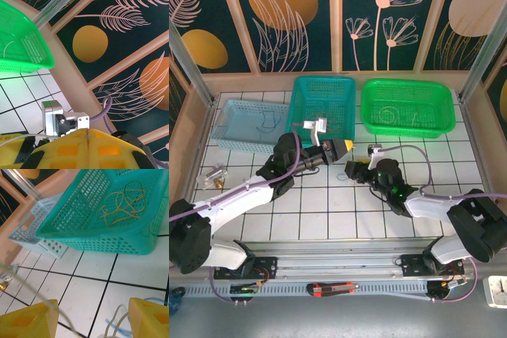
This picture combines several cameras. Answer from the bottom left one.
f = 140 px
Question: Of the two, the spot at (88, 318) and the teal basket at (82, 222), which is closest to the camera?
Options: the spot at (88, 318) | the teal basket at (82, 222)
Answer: the spot at (88, 318)

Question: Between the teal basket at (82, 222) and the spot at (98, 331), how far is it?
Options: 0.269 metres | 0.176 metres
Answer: 0.269 metres

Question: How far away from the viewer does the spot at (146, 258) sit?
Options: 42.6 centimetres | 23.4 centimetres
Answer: 23.4 centimetres

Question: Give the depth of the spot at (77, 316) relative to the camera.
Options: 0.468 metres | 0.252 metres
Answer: 0.252 metres

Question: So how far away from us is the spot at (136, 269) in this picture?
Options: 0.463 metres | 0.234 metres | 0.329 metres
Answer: 0.234 metres

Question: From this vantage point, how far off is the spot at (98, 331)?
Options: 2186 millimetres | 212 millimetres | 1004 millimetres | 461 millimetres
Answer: 212 millimetres

